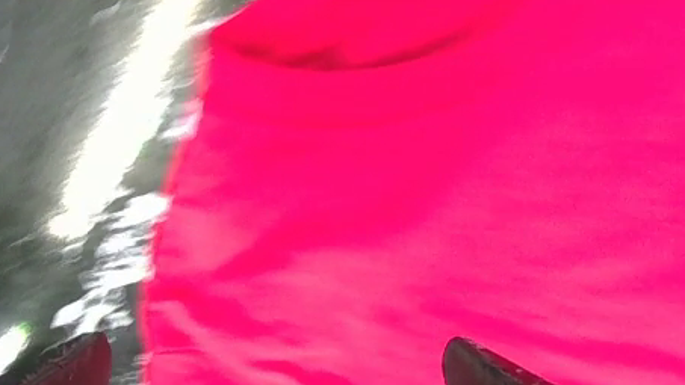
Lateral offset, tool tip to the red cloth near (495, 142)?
Relative to the jaws, the side-to-side position of the red cloth is 0.082 m right.
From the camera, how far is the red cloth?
The distance between the lens and the red cloth is 0.225 m.
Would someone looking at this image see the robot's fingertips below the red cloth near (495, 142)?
Yes.
